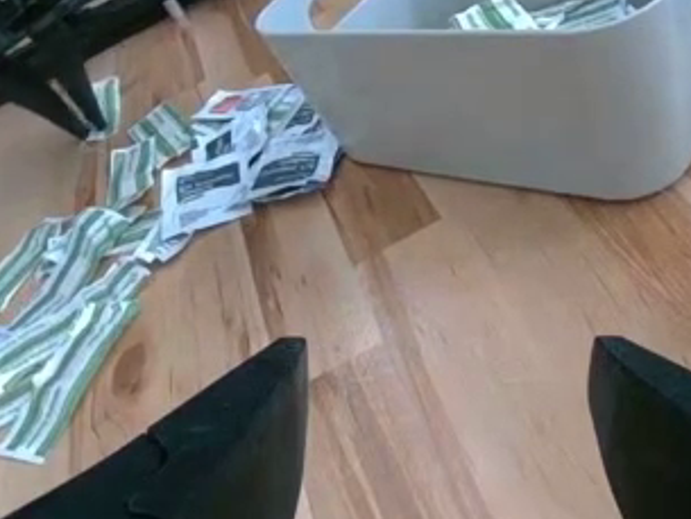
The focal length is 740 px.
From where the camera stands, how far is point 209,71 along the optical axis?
21.33 inches

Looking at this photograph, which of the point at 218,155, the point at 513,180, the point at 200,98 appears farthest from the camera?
the point at 200,98

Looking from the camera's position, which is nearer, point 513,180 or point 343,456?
point 343,456

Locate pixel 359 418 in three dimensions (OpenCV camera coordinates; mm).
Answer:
(5, 56, 260)

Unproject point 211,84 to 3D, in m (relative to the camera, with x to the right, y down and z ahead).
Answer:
(-0.095, -0.125, 0.523)

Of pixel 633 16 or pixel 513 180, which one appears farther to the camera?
pixel 513 180

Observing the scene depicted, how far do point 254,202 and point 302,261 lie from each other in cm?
6.6

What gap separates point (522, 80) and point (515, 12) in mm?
120

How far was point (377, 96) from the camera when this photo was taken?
1.019 feet

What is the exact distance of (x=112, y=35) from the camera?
26.90 inches

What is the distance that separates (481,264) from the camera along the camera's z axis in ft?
0.941

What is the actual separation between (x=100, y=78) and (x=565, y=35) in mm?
502

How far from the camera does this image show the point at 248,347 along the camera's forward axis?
31.1 cm

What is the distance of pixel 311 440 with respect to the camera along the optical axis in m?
0.262

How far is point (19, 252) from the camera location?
1.484 feet

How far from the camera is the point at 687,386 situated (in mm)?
83

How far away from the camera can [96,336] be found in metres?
0.358

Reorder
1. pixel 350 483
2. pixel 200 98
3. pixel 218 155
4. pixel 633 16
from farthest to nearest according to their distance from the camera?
pixel 200 98 > pixel 218 155 > pixel 350 483 > pixel 633 16

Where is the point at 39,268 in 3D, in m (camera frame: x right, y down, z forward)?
(-0.176, 0.005, 0.431)

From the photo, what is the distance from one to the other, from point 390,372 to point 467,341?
31mm

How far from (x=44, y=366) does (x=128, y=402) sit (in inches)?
2.62

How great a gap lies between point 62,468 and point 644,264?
244mm

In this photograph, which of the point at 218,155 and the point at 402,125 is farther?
the point at 218,155
